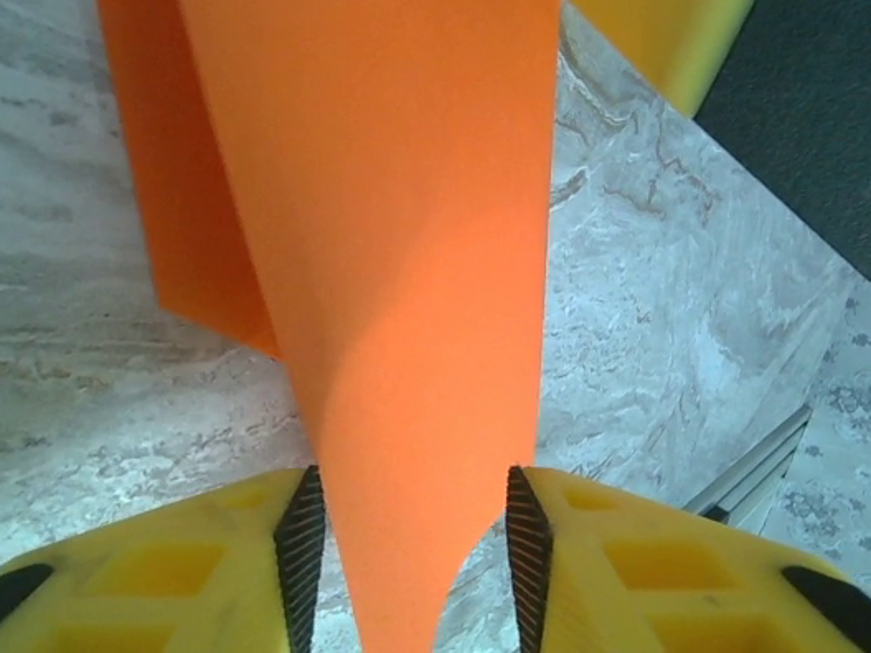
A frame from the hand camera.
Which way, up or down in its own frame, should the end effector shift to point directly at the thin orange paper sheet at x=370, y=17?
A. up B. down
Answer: A
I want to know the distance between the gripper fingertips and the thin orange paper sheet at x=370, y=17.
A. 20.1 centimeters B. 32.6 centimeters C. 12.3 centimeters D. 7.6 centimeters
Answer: D
